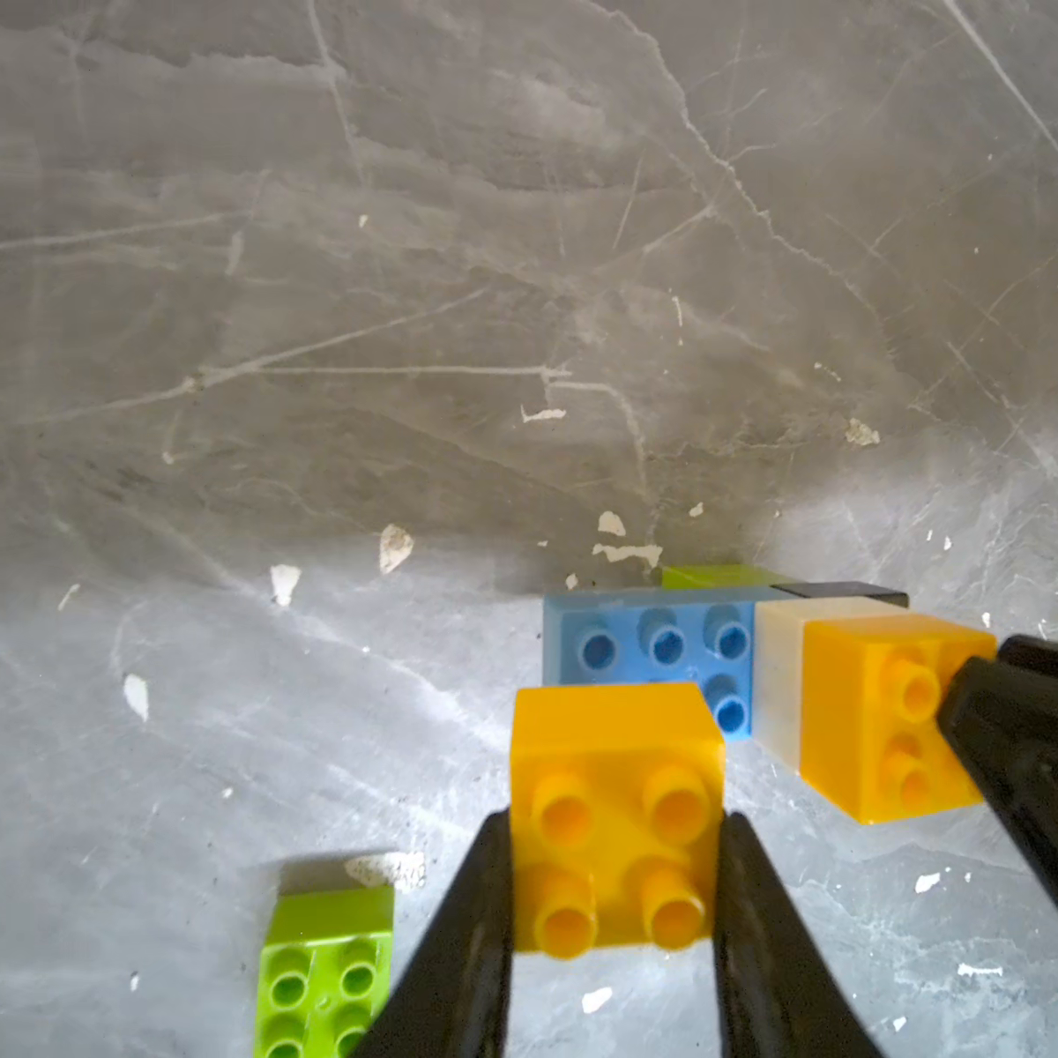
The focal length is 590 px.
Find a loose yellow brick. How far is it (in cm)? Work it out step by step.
Position in the image: (614, 760)
Edges: (510, 825), (722, 818)
Apparent span = √((722 − 510)² + (825 − 818)²) = 212 px
Real span ≈ 3.0 cm
Depth = focal length × real span ÷ apparent span = 590 × 3.0 ÷ 212 = 8.3 cm
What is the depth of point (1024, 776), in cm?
9.6
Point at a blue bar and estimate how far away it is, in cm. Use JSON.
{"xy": [644, 647], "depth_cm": 13.3}
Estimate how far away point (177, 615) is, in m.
0.155
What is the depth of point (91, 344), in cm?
14.6
